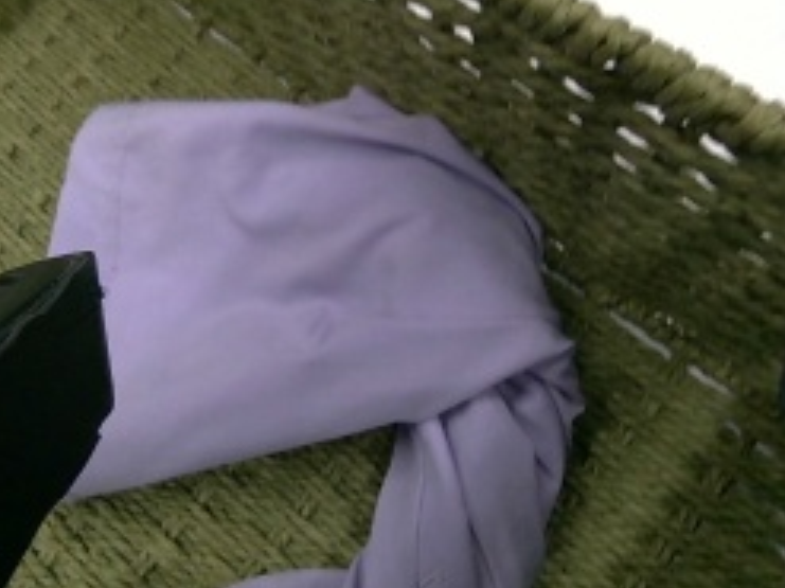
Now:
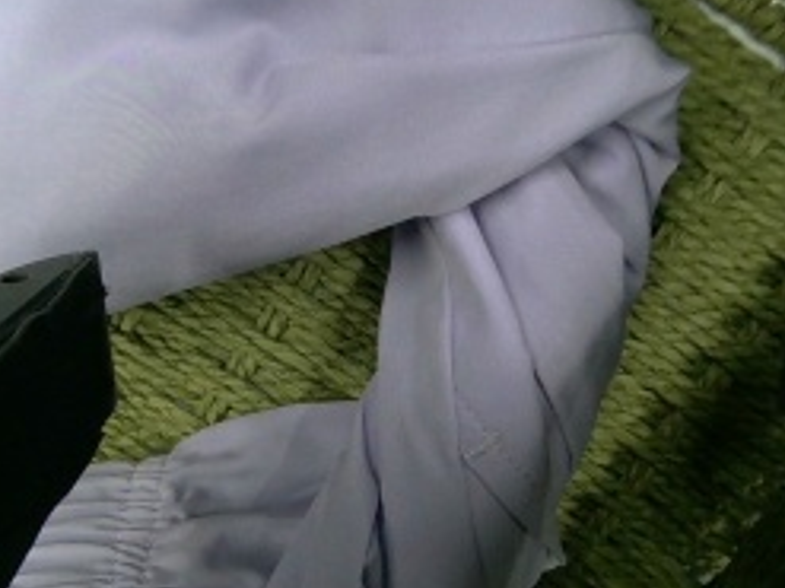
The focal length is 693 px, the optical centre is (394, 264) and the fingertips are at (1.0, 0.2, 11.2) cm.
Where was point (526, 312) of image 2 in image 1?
[469, 489]
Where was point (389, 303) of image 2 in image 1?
[385, 488]
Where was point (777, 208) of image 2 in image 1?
[670, 452]
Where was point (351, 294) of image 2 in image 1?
[364, 490]
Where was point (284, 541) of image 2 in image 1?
out of view
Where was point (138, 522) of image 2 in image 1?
out of view
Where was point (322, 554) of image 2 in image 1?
out of view
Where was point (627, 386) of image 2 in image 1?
[566, 584]
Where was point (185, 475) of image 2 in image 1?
out of view
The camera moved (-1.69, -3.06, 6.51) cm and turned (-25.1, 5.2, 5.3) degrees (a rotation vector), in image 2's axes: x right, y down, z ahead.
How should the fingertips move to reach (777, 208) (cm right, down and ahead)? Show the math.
Same point in image 1: (670, 452)
Lens distortion: small
Corrected for the turn = (670, 452) rotated by (25.1, -5.2, -5.3) degrees = (597, 120)
Disparity in x = 597 - 777 = -180 px
Pixels from centre = 597 - 394 = 203 px
Depth = (focal length · move right - pixels from centre · move ahead) / disparity = (693 · (-1.69) - 203 · 6.51) / (-180) = (-1171.17 - 1321.53) / (-180) = -2492.7 / (-180) = 13.8 cm
Right of the camera = (x - centre x) · depth / focal length = (777 - 394) · 13.8 / 693 = 7.6 cm
Down from the camera = (y - centre y) · depth / focal length = (208 - 264) · 13.8 / 693 = -1.1 cm
From the fingertips = (right, down, depth) - fingertips = (7.6, -1.1, 13.8) - (1.0, 0.2, 11.2) = (6.6, -1.3, 2.6) cm
Would closing now pinch that exact spot? no
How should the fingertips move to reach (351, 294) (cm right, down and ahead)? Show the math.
Same point in image 1: (364, 490)
Lens distortion: small
Corrected for the turn = (364, 490) rotated by (25.1, -5.2, -5.3) degrees = (309, 184)
Disparity in y = 184 - 294 = -110 px
Pixels from centre = 184 - 264 = -80 px
Depth = (focal length · move down - pixels from centre · move ahead) / disparity = (693 · (-3.06) - (-80) · 6.51) / (-110) = (-2120.58 - (-520.8)) / (-110) = -1599.78 / (-110) = 14.5 cm
Right of the camera = (x - centre x) · depth / focal length = (351 - 394) · 14.5 / 693 = -0.9 cm
Down from the camera = (y - centre y) · depth / focal length = (294 - 264) · 14.5 / 693 = 0.6 cm
From the fingertips = (right, down, depth) - fingertips = (-0.9, 0.6, 14.5) - (1.0, 0.2, 11.2) = (-1.9, 0.4, 3.3) cm
Would closing now pinch that exact spot? no
